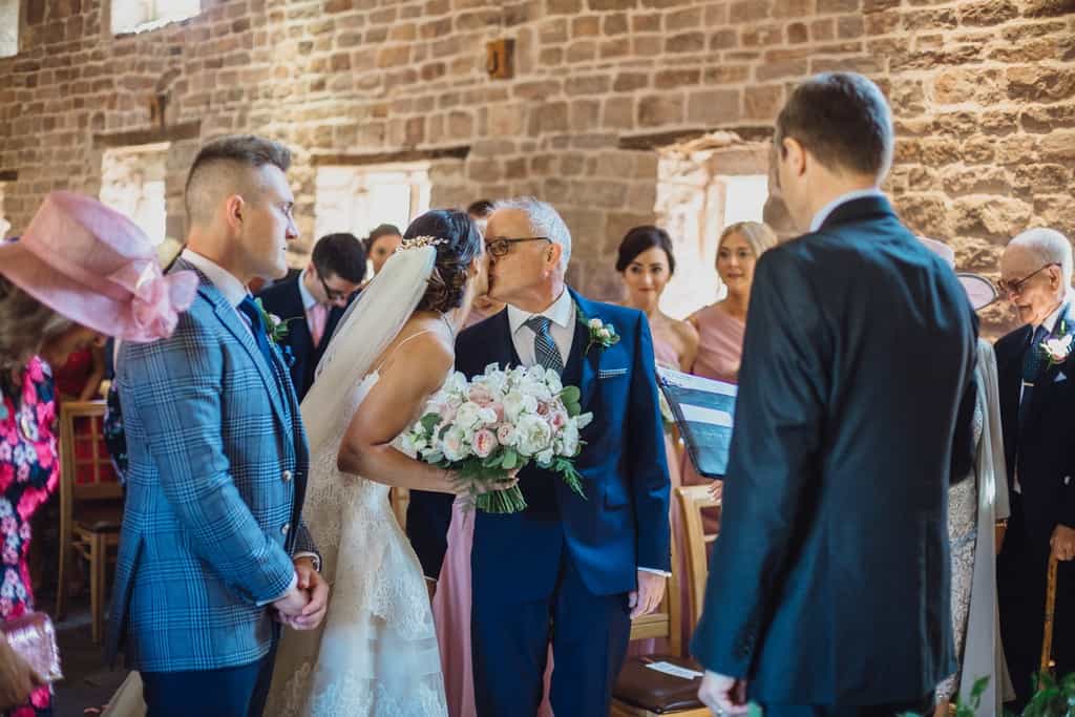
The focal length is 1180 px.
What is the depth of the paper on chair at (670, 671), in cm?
363.7
